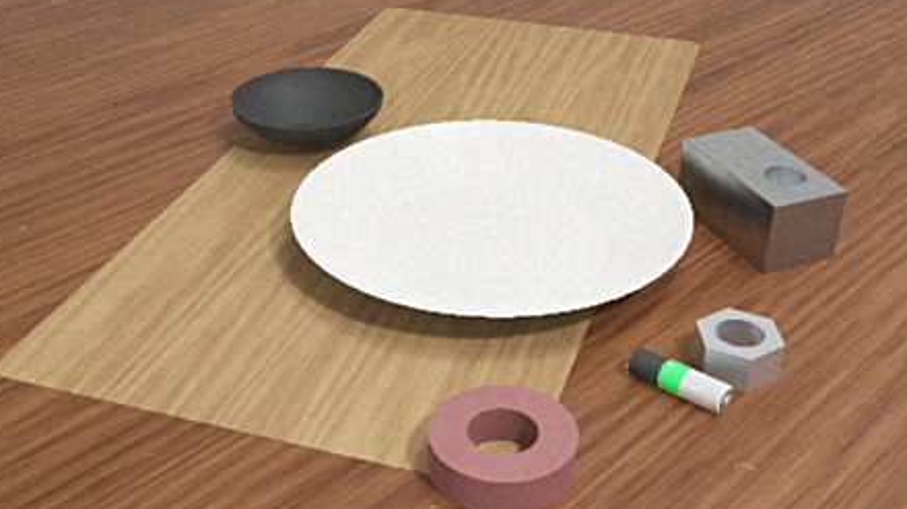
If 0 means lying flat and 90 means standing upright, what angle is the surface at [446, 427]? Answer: 0 deg
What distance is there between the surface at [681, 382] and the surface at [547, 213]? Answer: 18.6 centimetres
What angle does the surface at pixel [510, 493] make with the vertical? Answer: 1 deg
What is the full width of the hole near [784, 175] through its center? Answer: 2.4 centimetres
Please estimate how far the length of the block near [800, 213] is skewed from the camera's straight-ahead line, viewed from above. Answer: 23 deg
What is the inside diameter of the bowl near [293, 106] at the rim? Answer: 10.1 centimetres
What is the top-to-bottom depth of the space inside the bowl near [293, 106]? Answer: 2.9 centimetres
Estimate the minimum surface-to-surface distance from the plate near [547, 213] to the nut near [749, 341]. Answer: 3.4 centimetres
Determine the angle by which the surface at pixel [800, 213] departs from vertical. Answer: 1 deg
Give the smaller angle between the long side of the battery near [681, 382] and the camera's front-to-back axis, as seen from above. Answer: 51 deg
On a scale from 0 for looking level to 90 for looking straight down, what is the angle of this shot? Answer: 31 deg
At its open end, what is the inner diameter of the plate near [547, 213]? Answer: 22.3 centimetres
